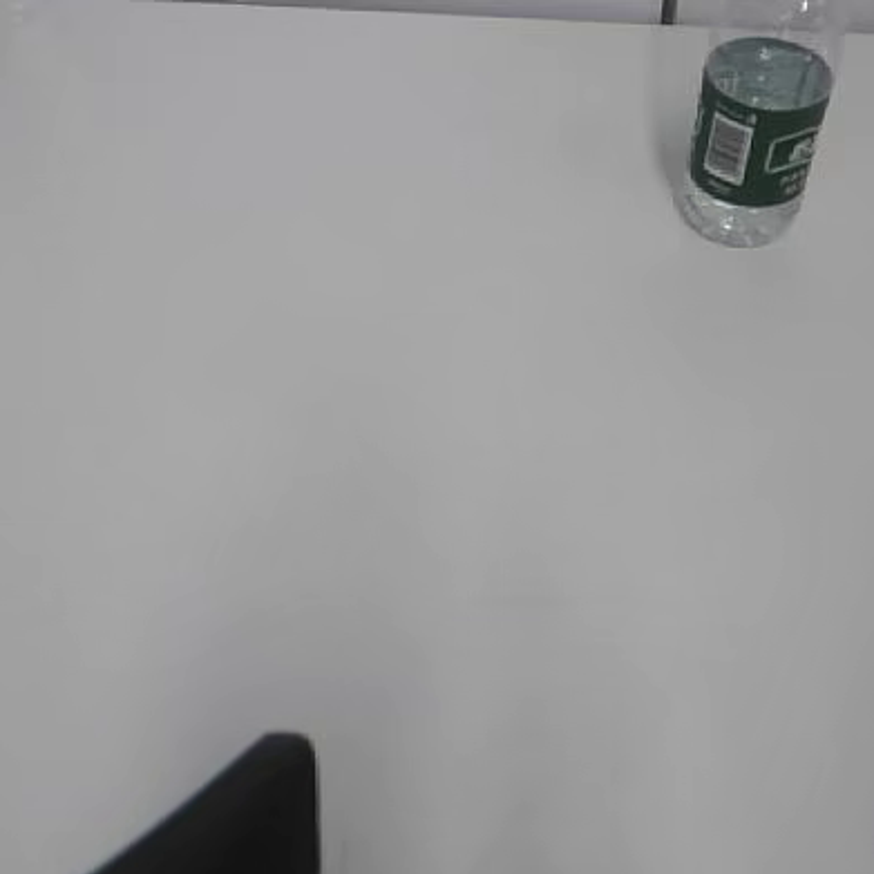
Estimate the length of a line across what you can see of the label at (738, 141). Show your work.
Physical size ≈ 5.6 cm
Endpoints: (694, 132), (812, 157)
Size in pixels = √((812 - 694)² + (157 - 132)²) = 121 px
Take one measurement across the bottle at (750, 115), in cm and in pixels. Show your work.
Physical size ≈ 5.4 cm
Endpoints: (701, 106), (817, 129)
Size in pixels = √((817 - 701)² + (129 - 106)²) = 118 px
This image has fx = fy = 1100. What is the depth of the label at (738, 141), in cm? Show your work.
Depth = focal length × physical size / size in pixels = 1100 × 5.6 / 121 = 50.9 cm
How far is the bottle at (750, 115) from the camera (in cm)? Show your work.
Depth = focal length × physical size / size in pixels = 1100 × 5.4 / 118 = 50.3 cm
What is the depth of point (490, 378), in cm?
47.7
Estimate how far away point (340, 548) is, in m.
0.415
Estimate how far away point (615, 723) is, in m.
0.374
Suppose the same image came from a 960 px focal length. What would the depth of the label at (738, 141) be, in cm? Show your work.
Depth = focal length × physical size / size in pixels = 960 × 5.6 / 121 = 44.4 cm
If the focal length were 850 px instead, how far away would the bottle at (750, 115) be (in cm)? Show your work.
Depth = focal length × physical size / size in pixels = 850 × 5.4 / 118 = 38.9 cm
